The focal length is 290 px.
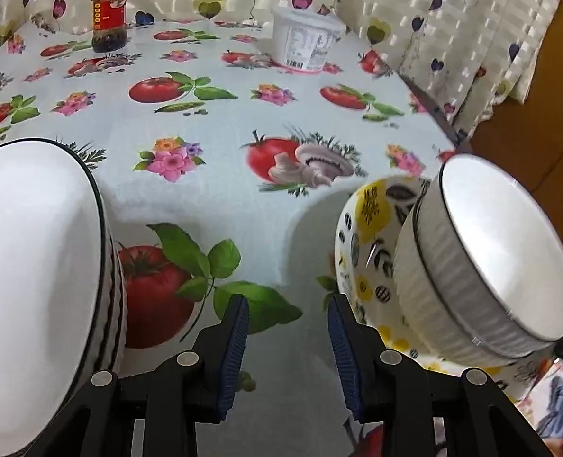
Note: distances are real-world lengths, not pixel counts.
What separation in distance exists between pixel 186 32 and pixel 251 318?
55.9 cm

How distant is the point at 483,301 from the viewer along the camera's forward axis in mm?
91

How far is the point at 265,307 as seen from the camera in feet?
0.56

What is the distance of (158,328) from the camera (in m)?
0.15

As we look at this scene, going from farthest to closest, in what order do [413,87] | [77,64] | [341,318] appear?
1. [413,87]
2. [77,64]
3. [341,318]

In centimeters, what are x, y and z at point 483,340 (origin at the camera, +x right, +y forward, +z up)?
(8.8, 9.8, -4.9)

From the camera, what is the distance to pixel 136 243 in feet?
0.57

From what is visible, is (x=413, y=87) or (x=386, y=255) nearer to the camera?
(x=386, y=255)

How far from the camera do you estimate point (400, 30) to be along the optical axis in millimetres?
576

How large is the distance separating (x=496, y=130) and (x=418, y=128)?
709 mm

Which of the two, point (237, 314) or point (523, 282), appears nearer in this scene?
point (237, 314)

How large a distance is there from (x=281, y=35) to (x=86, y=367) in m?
0.45

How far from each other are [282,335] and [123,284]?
93mm

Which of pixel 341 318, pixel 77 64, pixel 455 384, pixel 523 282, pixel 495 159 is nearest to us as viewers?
pixel 455 384

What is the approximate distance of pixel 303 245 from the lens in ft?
0.67

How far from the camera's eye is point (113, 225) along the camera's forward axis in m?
0.18

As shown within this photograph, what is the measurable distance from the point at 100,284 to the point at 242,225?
0.397ft

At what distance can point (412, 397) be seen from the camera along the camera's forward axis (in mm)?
58

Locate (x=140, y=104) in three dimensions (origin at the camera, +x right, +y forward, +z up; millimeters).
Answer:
(-154, 271, 135)

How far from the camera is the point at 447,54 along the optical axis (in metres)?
0.68

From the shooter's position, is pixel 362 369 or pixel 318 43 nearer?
pixel 362 369

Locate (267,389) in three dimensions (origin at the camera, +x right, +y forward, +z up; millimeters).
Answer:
(-8, 140, -87)

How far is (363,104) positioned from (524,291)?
325 millimetres
